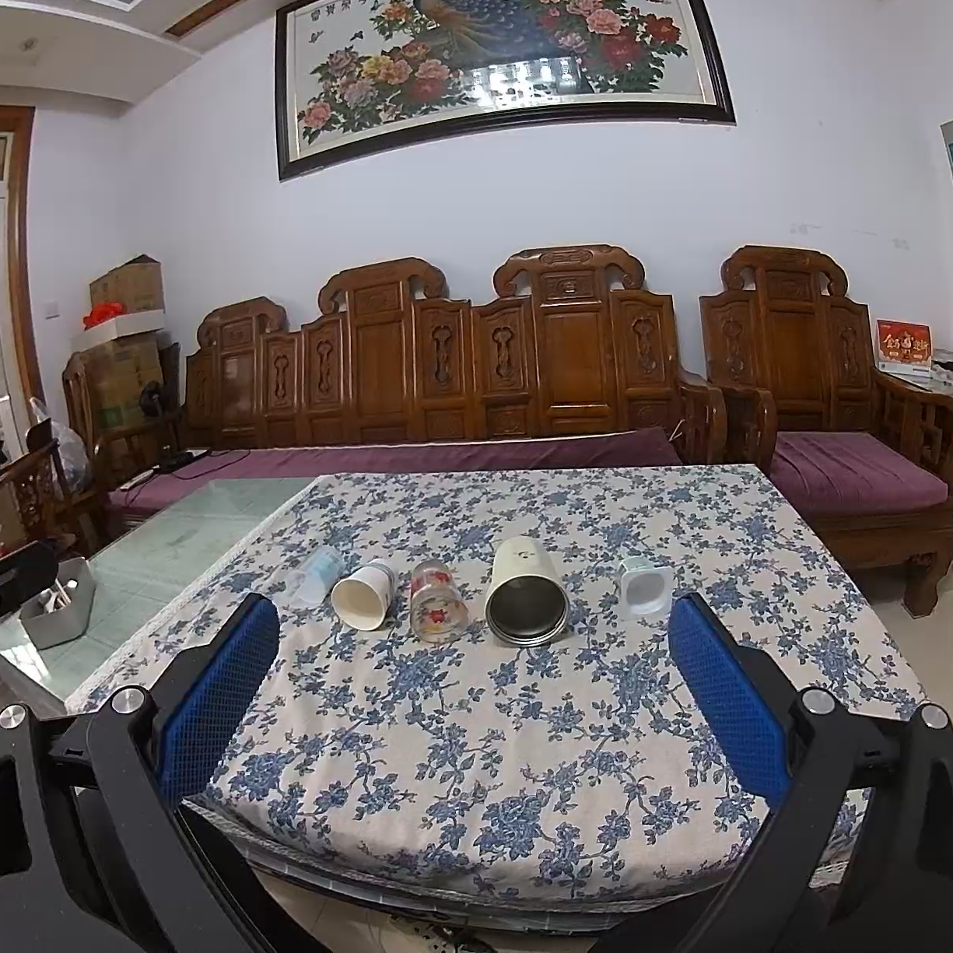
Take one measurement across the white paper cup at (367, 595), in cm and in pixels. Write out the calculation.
Actual size ≈ 6.7 cm
Opposite edges: (353, 573), (384, 620)
Size in the image = √((384 − 353)² + (620 − 573)²) = 56 px
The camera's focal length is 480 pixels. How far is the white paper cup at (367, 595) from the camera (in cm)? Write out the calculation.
Distance = focal length × actual size / size in the image = 480 × 6.7 / 56 = 57.4 cm
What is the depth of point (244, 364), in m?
1.90
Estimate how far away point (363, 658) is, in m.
0.50
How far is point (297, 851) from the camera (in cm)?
30.4
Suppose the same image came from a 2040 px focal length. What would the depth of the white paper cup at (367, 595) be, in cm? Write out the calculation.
Distance = focal length × actual size / size in the image = 2040 × 6.7 / 56 = 244.1 cm
